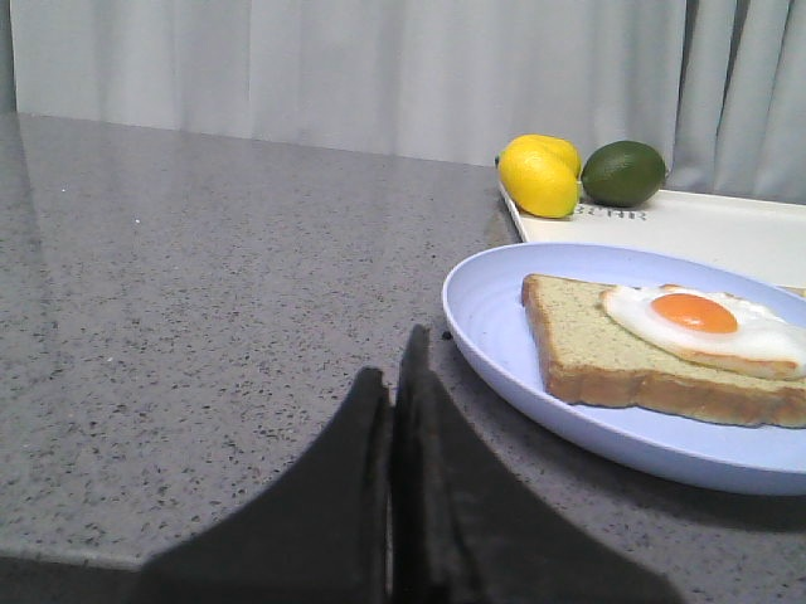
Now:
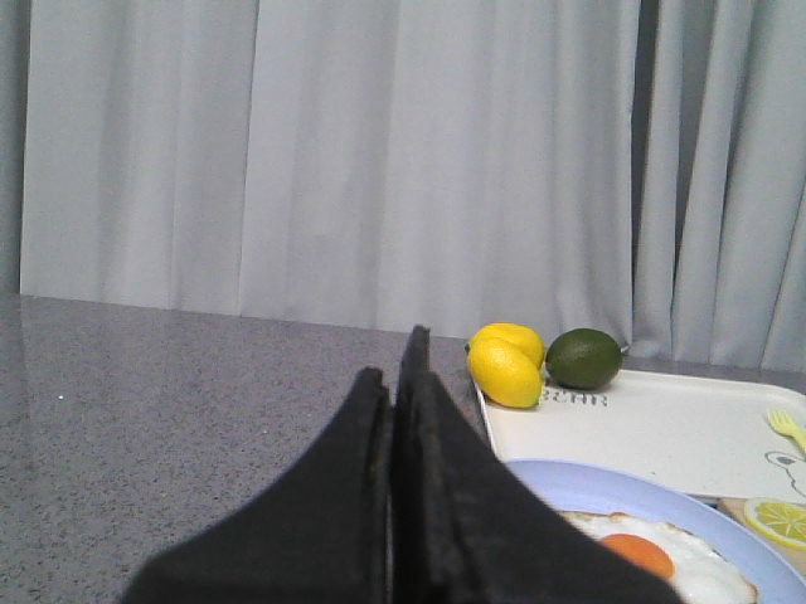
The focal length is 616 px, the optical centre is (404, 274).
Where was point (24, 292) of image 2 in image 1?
[22, 110]
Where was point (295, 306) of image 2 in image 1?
[310, 129]
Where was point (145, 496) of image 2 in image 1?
[157, 267]
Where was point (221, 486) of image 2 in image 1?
[238, 263]
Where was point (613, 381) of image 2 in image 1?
[652, 201]
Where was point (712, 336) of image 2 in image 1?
[759, 163]
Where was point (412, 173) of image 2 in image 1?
out of view
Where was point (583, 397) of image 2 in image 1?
[620, 212]
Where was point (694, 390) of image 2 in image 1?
[738, 212]
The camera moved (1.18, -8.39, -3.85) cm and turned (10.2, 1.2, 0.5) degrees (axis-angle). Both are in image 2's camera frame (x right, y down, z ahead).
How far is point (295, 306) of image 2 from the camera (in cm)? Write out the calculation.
Match in image 1: (310, 129)
Lens distortion: small
Without the rotation = (310, 129) rotated by (-10.2, -1.2, -0.5) degrees = (298, 242)
Parallax in y = 242 - 306 = -64 px
Pixels from centre = 242 - 274 = -32 px
Depth = (focal length * move down - pixels from centre * move ahead) / parallax = (616 * (-8.39) - (-32) * (-3.85)) / (-64) = (-5168.24 - 123.2) / (-64) = -5291.44 / (-64) = 82.7 cm
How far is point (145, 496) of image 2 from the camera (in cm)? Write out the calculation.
Match in image 1: (157, 267)
Lens distortion: small
Without the rotation = (157, 267) rotated by (-10.2, -1.2, -0.5) degrees = (139, 380)
Parallax in y = 380 - 496 = -116 px
Pixels from centre = 380 - 274 = 106 px
Depth = (focal length * move down - pixels from centre * move ahead) / parallax = (616 * (-8.39) - 106 * (-3.85)) / (-116) = (-5168.24 - (-408.1)) / (-116) = -4760.14 / (-116) = 41.0 cm
